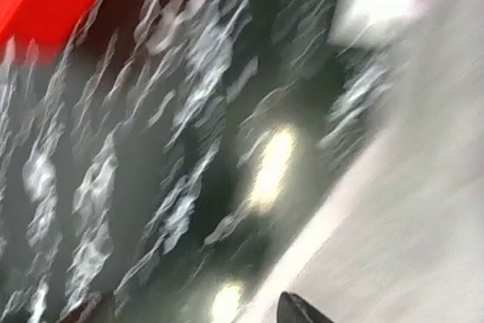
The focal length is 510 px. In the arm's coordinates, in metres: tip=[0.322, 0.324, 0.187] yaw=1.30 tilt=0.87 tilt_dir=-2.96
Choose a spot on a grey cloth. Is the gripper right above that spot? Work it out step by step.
Grey cloth: pixel (457, 248)
Spot straight below the gripper: (333, 239)
Gap right in the image ≈ 0.067 m
Gap up in the image ≈ -0.002 m
Image right, in the arm's axes = (cos(yaw), sin(yaw)) = (cos(1.30), sin(1.30)) = (0.267, 0.964)
Image up, in the arm's axes = (-sin(yaw), cos(yaw)) = (-0.964, 0.267)
Move = gap right × image right + gap up × image up = 0.067 × (0.267, 0.964) + (-0.002) × (-0.964, 0.267) = (0.020, 0.064) m
Target = tip + move = (0.322, 0.324) + (0.020, 0.064) = (0.342, 0.388) m
Distance to move = √(0.020² + 0.064²) = 0.067 m
Lined up (within 0.02 m)? 0.067 ≥ 0.02, so no
